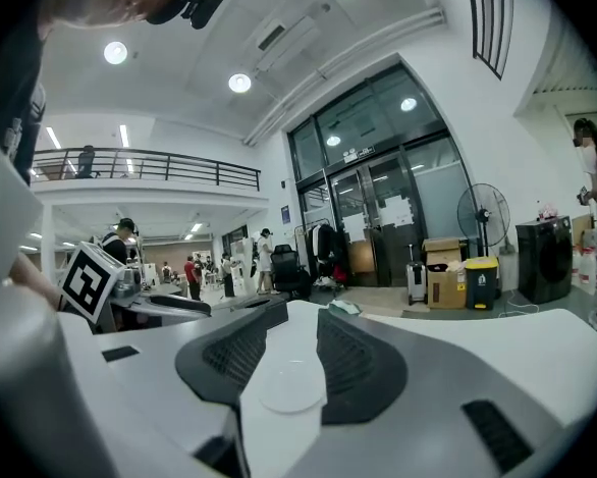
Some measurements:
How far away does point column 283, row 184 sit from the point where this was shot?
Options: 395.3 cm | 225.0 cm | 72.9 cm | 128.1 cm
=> 395.3 cm
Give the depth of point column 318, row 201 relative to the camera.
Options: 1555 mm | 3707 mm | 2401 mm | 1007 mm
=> 3707 mm
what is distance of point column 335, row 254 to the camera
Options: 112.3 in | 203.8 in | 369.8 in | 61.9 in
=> 112.3 in
